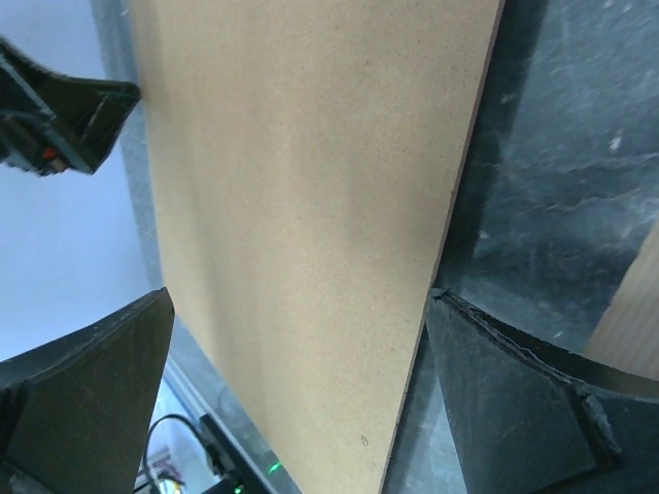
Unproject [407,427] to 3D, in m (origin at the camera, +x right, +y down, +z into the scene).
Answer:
(0.035, 0.083, 0.206)

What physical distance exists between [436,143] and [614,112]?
51mm

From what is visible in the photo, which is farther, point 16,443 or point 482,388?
point 482,388

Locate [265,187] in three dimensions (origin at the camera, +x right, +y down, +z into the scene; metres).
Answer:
(-0.035, -0.032, 0.240)

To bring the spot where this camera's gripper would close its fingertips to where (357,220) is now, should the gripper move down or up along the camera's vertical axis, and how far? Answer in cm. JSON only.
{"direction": "up", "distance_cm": 2.8}

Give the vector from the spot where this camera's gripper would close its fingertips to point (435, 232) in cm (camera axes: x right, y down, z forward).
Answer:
(4.8, -2.3, 1.0)

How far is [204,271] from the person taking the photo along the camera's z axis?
13.88 inches

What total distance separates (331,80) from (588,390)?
5.72 inches

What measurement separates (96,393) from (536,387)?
8.8 centimetres

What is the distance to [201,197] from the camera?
1.032 ft

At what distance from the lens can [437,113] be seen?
14.5 centimetres

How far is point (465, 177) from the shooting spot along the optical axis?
0.145 metres

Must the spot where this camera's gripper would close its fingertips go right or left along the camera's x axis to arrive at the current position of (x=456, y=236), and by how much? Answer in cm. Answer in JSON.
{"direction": "right", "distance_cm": 5.4}

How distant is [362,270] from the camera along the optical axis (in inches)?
7.70

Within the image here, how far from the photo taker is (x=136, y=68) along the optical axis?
346 mm

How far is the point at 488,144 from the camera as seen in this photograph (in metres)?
0.136

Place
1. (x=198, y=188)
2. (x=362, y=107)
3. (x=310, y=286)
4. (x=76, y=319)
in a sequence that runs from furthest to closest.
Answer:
(x=76, y=319) > (x=198, y=188) > (x=310, y=286) > (x=362, y=107)

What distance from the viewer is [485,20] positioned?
0.124 meters

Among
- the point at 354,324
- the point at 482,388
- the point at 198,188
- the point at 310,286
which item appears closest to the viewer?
the point at 482,388

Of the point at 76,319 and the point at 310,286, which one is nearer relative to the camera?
the point at 310,286

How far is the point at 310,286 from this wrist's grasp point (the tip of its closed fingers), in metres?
0.084

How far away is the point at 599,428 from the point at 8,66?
313 mm

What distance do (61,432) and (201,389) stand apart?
16.32 inches

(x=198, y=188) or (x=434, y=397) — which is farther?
(x=198, y=188)

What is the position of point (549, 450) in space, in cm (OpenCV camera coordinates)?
(3.7, 3.5, 7.7)

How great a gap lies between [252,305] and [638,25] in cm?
24.4

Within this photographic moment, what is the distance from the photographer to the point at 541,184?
0.418ft
